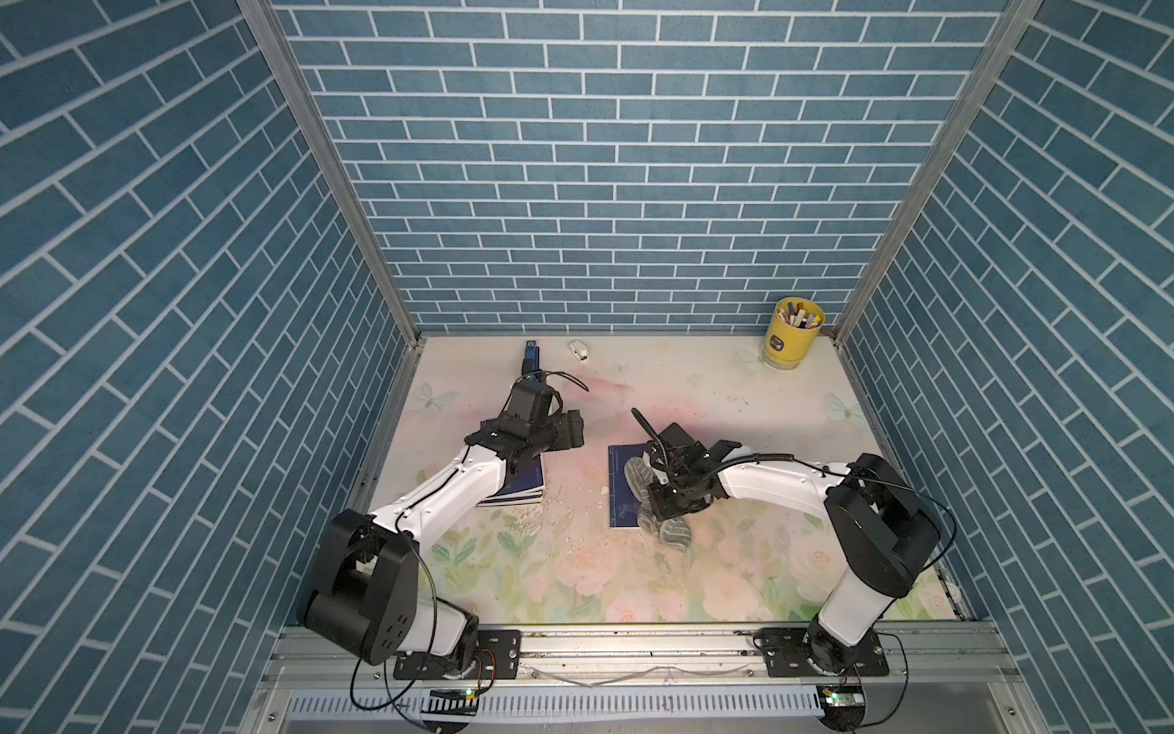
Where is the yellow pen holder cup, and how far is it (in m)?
(791, 338), 1.087 m
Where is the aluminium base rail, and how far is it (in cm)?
(620, 681), 73.3 cm
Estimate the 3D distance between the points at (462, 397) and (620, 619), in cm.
62.0
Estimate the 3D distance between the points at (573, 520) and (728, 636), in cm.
34.5
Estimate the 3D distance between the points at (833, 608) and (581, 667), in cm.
40.9
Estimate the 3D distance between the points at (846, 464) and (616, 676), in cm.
51.8
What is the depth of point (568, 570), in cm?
84.6
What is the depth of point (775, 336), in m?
1.099
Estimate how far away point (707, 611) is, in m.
0.800
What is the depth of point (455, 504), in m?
0.521
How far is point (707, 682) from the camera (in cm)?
73.2
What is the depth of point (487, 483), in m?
0.579
